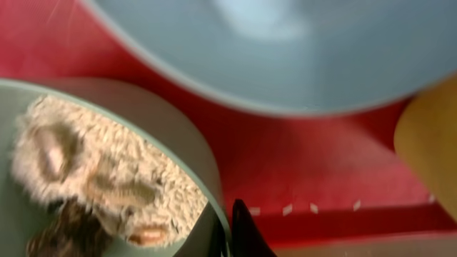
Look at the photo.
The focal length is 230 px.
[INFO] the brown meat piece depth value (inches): 4.1
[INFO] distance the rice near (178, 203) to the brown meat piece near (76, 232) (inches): 1.9
